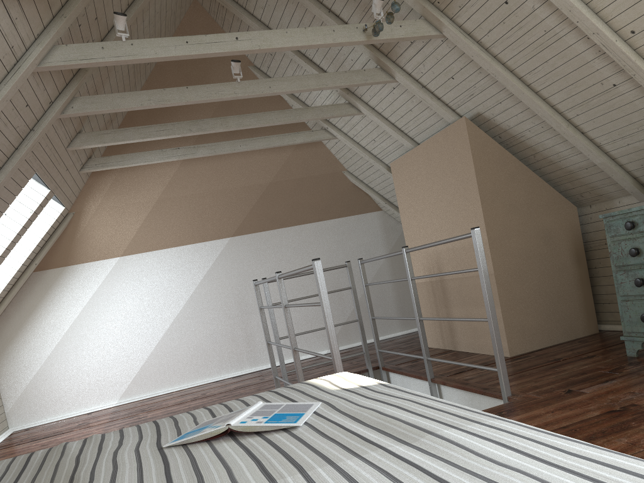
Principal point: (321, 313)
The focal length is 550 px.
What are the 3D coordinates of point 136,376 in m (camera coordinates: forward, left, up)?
(4.99, 1.68, -0.57)

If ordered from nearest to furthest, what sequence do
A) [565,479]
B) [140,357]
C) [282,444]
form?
[565,479] < [282,444] < [140,357]

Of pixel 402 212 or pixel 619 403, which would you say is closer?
pixel 619 403

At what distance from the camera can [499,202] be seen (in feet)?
11.5

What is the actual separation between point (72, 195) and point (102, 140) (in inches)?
38.2

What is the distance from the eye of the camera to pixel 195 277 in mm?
5137

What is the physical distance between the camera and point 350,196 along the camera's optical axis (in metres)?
5.44

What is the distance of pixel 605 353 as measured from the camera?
3118 millimetres

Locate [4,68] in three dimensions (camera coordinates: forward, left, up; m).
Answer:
(2.24, 1.28, 0.99)

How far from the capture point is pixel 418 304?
3.37 m

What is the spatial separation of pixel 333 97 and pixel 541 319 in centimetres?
223

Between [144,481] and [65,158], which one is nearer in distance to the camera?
[144,481]

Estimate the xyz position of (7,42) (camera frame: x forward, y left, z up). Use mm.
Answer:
(2138, 1217, 1048)

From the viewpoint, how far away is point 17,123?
2665mm

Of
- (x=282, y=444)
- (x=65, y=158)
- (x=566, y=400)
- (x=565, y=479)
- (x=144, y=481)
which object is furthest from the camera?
(x=65, y=158)

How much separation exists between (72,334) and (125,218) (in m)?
1.12

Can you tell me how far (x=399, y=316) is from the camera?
5.73 meters

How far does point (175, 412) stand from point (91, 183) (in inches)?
79.1

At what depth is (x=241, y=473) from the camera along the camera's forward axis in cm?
85

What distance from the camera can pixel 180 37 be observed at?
255cm

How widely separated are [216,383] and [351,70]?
2.88m

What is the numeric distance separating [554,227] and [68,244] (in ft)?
12.6

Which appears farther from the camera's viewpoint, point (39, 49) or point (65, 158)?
point (65, 158)
